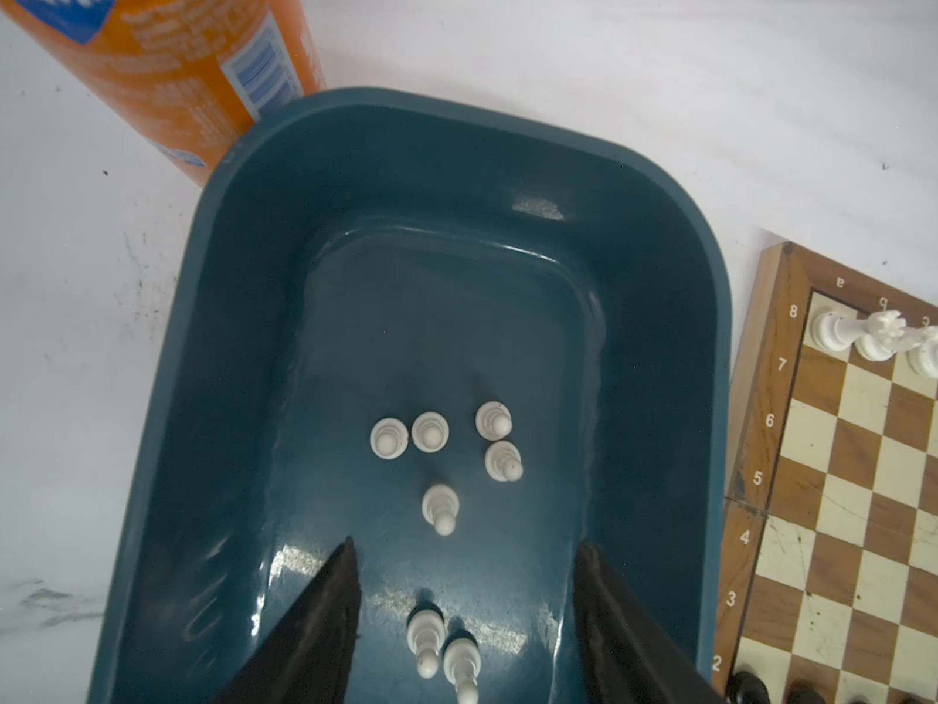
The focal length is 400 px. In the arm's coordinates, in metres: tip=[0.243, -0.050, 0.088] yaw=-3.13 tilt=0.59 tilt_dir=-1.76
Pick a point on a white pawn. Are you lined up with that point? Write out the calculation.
White pawn: at (439, 500)
Where the gripper would land: (441, 491)
Offset right in the picture ≈ -0.001 m
Offset up in the picture ≈ -0.003 m
Picture right, in the arm's axes = (cos(yaw), sin(yaw)) = (cos(-3.13), sin(-3.13)) = (-1.000, -0.012)
Picture up, in the arm's axes = (-sin(yaw), cos(yaw)) = (0.012, -1.000)
Move = offset right × picture right + offset up × picture up = -0.001 × (-1.000, -0.012) + (-0.003) × (0.012, -1.000) = (0.001, 0.003) m
Target = tip + move = (0.243, -0.050) + (0.001, 0.003) = (0.244, -0.047) m
Distance to move = √(0.001² + 0.003²) = 0.003 m
Lined up (within 0.02 m)? 0.003 < 0.02, so yes
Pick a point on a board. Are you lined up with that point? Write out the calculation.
Board: at (877, 568)
Where the gripper would land: (441, 491)
Offset right in the picture ≈ 0.202 m
Offset up in the picture ≈ -0.038 m
Picture right, in the arm's axes = (cos(yaw), sin(yaw)) = (cos(-3.13), sin(-3.13)) = (-1.000, -0.012)
Picture up, in the arm's axes = (-sin(yaw), cos(yaw)) = (0.012, -1.000)
Move = offset right × picture right + offset up × picture up = 0.202 × (-1.000, -0.012) + (-0.038) × (0.012, -1.000) = (-0.202, 0.036) m
Target = tip + move = (0.243, -0.050) + (-0.202, 0.036) = (0.041, -0.014) m
Distance to move = √((-0.202)² + 0.036²) = 0.205 m
Lined up (within 0.02 m)? 0.205 ≥ 0.02, so no
